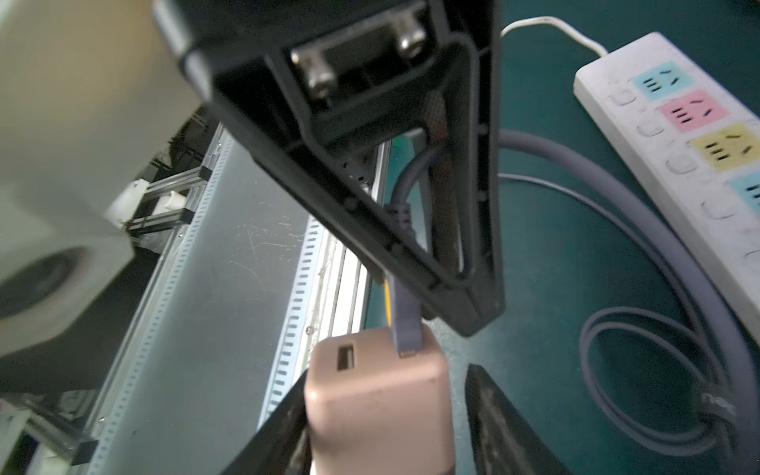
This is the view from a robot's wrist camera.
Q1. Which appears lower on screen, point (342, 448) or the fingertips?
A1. point (342, 448)

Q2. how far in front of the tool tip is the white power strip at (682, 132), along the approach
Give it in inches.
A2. 7.3 in

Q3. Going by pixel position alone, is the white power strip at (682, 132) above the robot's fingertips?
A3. yes

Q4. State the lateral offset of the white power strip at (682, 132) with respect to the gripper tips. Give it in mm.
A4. 255 mm right

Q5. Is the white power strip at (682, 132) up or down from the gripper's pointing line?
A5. up

